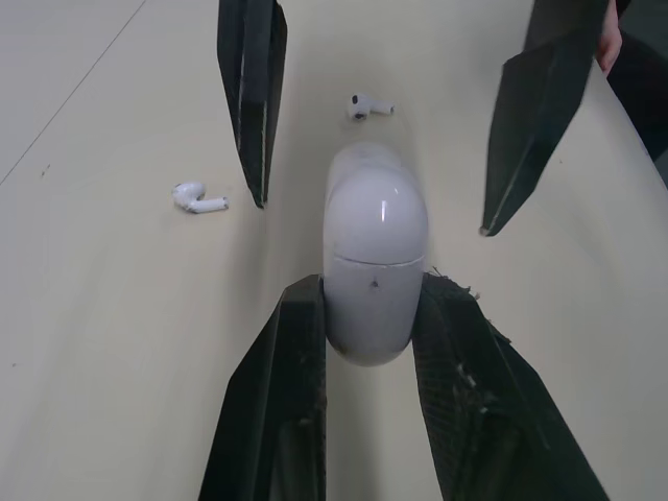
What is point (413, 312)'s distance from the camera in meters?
0.081

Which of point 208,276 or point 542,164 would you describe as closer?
point 542,164

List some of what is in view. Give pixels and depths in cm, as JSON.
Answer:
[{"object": "white earbud case", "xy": [374, 261], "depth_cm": 7.4}]

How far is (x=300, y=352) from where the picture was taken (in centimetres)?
6.7

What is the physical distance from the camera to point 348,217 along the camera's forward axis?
7.5cm

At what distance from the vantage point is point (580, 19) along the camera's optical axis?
9.4cm

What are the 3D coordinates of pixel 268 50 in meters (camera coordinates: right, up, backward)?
(-0.016, 0.049, -0.098)

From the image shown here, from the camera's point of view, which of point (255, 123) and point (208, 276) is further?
point (208, 276)

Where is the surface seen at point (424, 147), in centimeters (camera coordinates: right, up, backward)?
(5.3, 6.3, -24.5)

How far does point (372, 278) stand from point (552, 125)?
0.202ft

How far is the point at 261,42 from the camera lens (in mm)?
97

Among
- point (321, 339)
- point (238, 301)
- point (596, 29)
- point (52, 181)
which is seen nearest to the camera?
point (321, 339)

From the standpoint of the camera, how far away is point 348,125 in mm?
259

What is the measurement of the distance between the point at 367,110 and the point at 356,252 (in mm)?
204

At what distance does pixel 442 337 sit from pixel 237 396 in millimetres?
35

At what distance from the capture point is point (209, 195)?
9.16 inches

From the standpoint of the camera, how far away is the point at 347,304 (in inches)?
3.15
